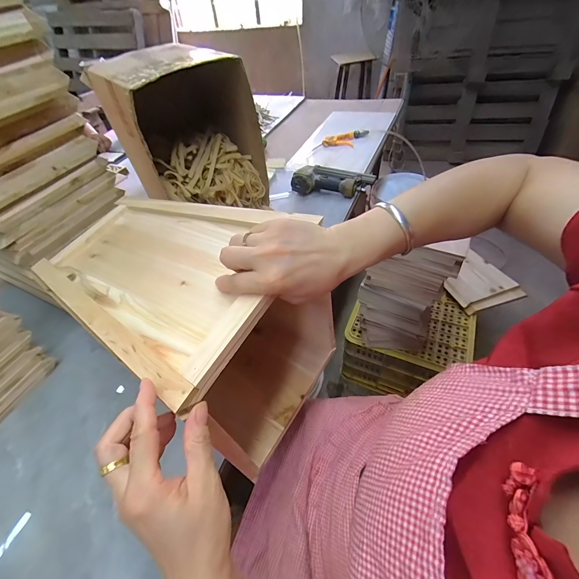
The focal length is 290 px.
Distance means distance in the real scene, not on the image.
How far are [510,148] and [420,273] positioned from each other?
227.2cm

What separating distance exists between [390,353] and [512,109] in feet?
7.292

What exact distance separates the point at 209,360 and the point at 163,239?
256 mm

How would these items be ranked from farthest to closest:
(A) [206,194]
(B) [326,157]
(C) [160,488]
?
(B) [326,157] > (A) [206,194] > (C) [160,488]

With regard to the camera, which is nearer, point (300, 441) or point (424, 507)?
point (424, 507)

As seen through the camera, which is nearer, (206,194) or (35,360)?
(35,360)

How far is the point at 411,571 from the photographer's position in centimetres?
16.8

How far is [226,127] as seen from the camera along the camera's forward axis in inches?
31.53

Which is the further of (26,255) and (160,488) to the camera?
(26,255)

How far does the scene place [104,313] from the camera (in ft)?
1.206

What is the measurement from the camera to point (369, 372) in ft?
3.631

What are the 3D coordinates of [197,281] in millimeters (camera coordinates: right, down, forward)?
(-113, -10, 359)

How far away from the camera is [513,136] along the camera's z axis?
6.936 feet

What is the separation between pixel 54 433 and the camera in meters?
0.504

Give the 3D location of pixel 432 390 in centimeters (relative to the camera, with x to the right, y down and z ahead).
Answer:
(12.9, 9.2, 26.4)

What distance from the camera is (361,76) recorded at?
2275 millimetres

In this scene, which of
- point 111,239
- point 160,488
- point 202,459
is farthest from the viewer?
point 111,239

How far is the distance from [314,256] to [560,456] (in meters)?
0.222

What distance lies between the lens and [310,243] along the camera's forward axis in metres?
0.300

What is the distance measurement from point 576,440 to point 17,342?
0.749 m

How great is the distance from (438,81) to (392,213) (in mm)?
2370

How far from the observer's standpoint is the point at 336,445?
1.625 ft

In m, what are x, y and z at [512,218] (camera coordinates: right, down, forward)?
(0.232, -0.074, 0.304)
